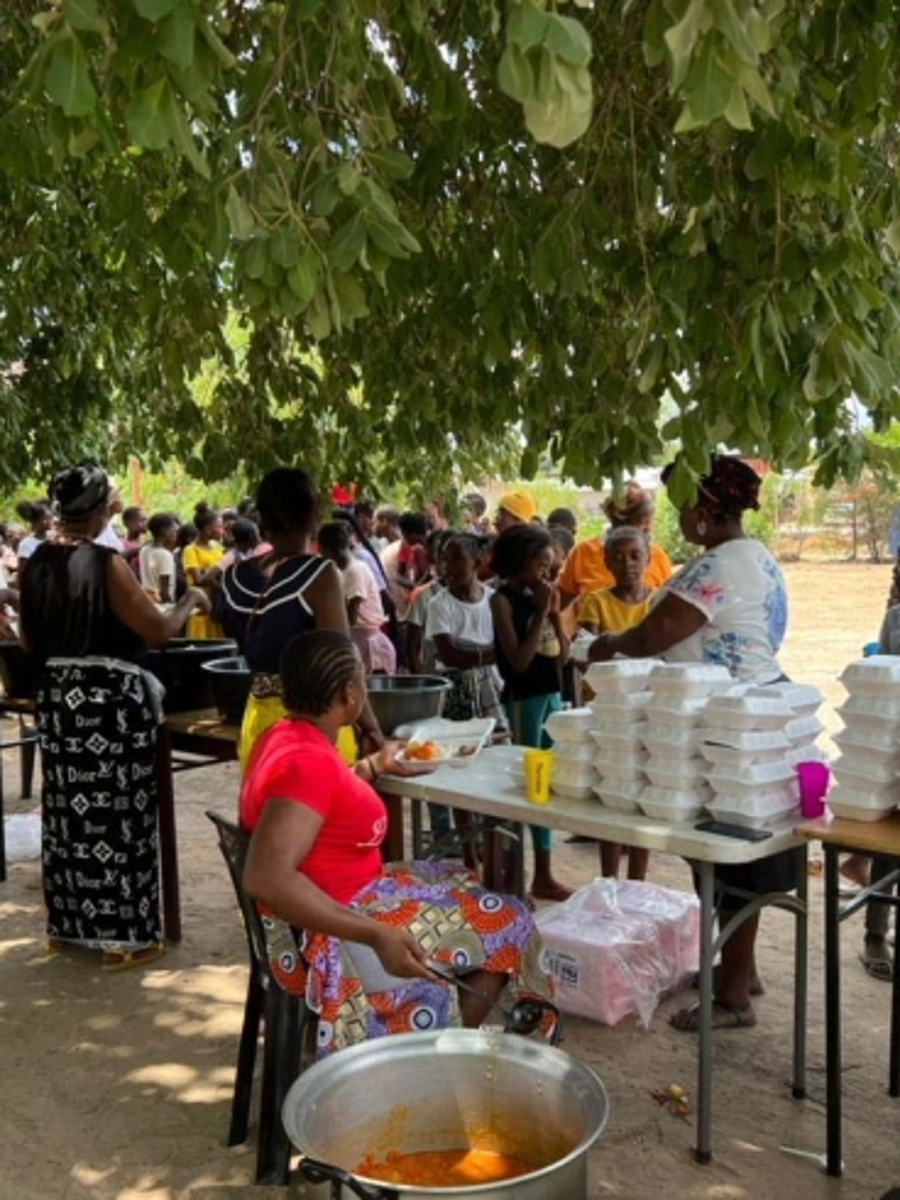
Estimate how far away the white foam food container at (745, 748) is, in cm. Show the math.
Edges: (701, 746), (792, 748)
Actual span ~ 24.2 cm
Apparent span = sqrt((792 - 701)**2 + (748 - 746)**2) = 91 px
Focal length ~ 1170 px
Distance from the camera = focal length * actual span / apparent span = 1170 * 24.2 / 91 = 311.1 cm
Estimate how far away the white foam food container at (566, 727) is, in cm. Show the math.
Edges: (546, 726), (592, 726)
Actual span ~ 13.3 cm
Apparent span = 592 - 546 = 46 px
Distance from the camera = focal length * actual span / apparent span = 1170 * 13.3 / 46 = 338.3 cm
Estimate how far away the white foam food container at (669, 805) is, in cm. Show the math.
Edges: (638, 801), (704, 807)
Actual span ~ 18.1 cm
Apparent span = sqrt((704 - 638)**2 + (807 - 801)**2) = 66 px
Distance from the camera = focal length * actual span / apparent span = 1170 * 18.1 / 66 = 320.9 cm
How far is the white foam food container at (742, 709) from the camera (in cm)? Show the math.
Edges: (702, 713), (794, 713)
Actual span ~ 24.5 cm
Apparent span = 794 - 702 = 92 px
Distance from the camera = focal length * actual span / apparent span = 1170 * 24.5 / 92 = 311.6 cm
